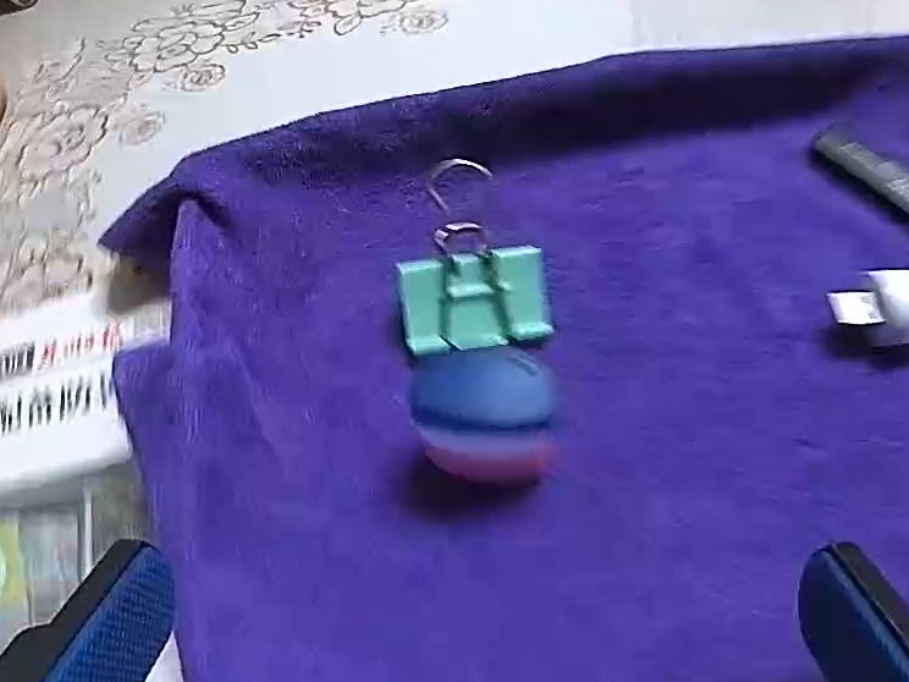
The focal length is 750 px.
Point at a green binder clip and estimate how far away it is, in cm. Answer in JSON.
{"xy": [480, 293], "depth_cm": 22.0}
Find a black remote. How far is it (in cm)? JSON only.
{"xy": [866, 166], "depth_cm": 25.6}
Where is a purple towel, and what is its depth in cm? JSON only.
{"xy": [406, 652], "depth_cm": 16.7}
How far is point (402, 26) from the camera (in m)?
0.36
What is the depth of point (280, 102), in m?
0.33
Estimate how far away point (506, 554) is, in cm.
18.5
